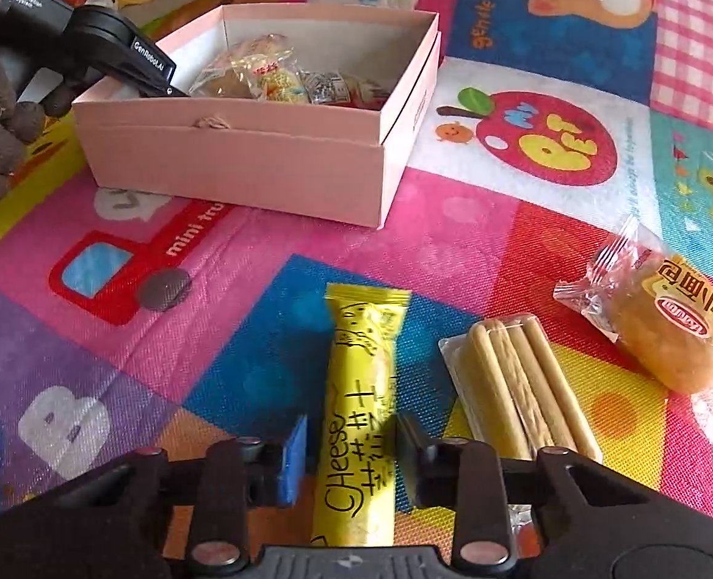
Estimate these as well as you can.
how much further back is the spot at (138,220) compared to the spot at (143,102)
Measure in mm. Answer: around 34 millimetres
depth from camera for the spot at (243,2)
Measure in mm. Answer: around 455 millimetres
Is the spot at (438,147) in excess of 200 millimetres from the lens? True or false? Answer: true
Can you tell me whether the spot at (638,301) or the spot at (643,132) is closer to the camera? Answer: the spot at (638,301)
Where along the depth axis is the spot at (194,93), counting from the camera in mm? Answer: around 314 millimetres
